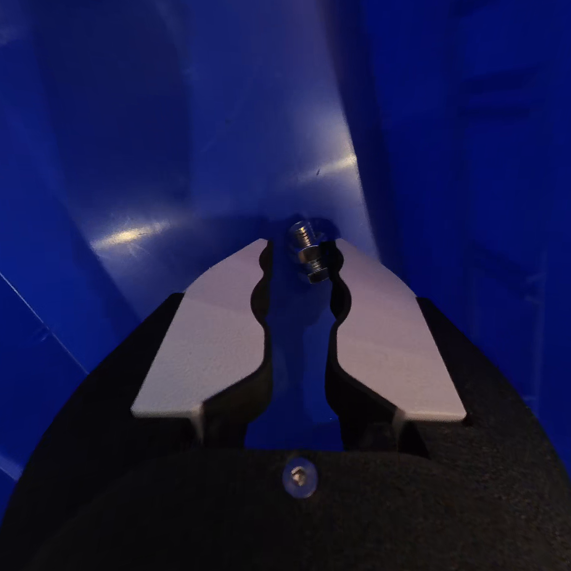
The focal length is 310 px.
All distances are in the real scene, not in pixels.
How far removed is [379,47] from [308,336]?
13.8 cm

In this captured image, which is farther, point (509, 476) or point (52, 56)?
point (52, 56)

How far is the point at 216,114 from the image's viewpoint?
0.386ft

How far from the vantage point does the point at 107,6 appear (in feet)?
0.330

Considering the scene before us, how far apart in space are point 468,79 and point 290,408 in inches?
7.54

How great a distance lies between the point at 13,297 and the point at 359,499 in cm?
17.1

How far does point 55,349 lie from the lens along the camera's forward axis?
6.44 inches

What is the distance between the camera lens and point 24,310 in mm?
153

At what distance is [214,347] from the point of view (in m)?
0.079

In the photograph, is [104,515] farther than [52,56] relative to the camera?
No

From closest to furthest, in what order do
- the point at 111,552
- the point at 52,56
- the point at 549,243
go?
the point at 111,552
the point at 549,243
the point at 52,56

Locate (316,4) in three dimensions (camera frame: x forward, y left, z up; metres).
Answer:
(0.101, -0.011, 0.101)

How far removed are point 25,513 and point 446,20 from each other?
0.132 metres

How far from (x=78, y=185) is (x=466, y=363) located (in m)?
0.153

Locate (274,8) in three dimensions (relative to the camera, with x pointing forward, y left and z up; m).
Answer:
(0.102, 0.003, 0.098)

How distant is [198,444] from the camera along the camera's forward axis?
70 millimetres

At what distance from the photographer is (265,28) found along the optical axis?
0.343ft

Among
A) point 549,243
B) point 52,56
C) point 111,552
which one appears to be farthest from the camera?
point 52,56

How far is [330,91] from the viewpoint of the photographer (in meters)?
0.115

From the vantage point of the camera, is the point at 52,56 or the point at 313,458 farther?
the point at 52,56

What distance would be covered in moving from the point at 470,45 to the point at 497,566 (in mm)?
100

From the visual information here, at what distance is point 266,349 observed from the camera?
78 millimetres

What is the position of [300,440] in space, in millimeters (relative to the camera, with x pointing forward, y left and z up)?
(221, -12, -106)
